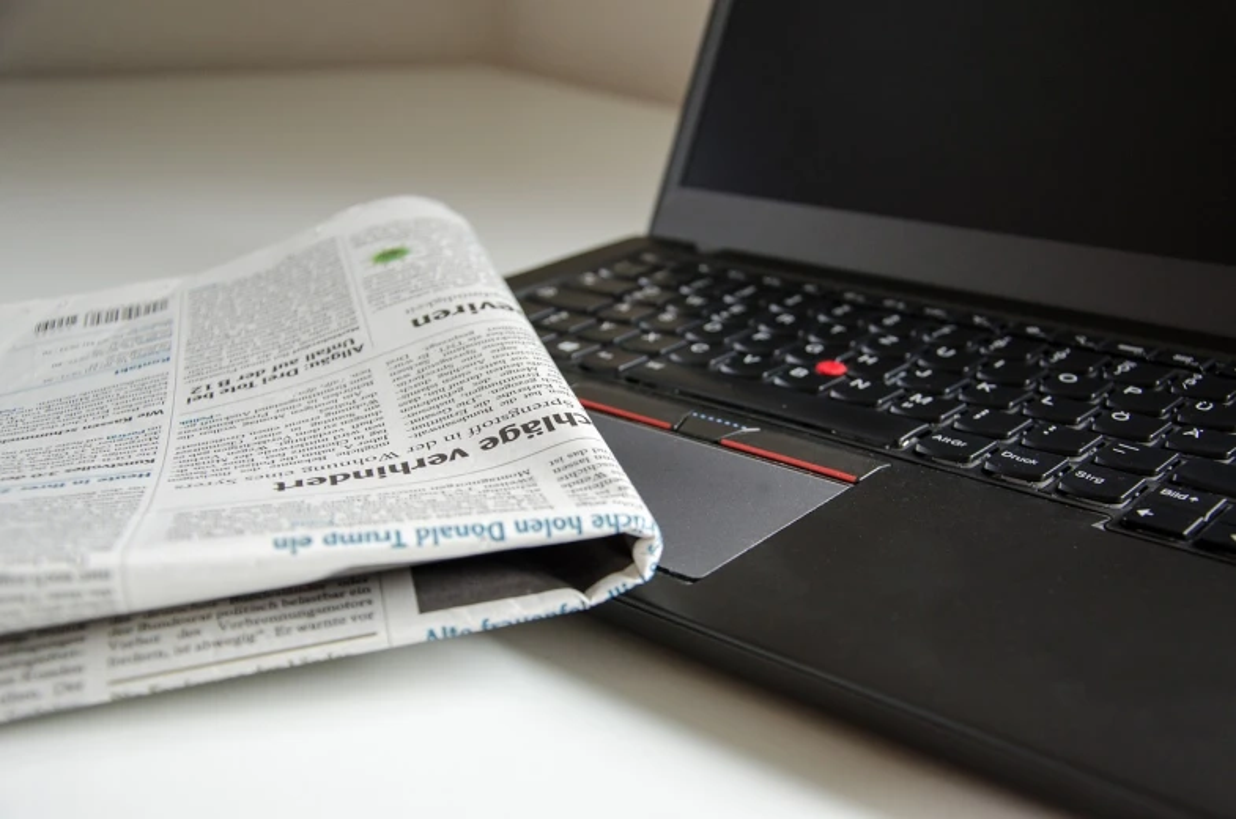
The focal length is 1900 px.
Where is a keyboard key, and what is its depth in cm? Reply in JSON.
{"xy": [781, 405], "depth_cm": 45.6}
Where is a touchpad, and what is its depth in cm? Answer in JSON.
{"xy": [709, 495], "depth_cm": 41.2}
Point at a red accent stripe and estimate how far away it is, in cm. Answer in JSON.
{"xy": [789, 460], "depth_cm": 42.4}
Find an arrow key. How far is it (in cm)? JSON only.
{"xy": [1162, 520], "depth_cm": 38.5}
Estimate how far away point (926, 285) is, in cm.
53.4
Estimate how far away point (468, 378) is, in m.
0.424
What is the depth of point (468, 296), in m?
0.462
